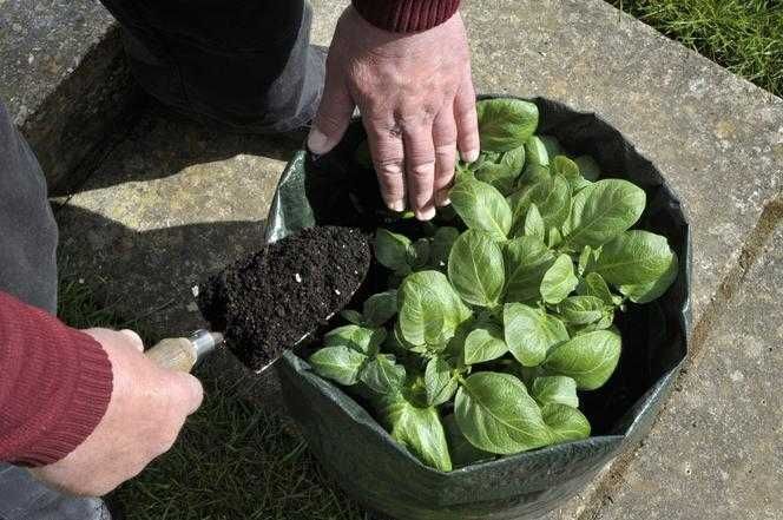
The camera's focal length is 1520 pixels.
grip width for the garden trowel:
0.09 m
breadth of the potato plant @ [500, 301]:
0.29 m
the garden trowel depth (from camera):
1.33 m
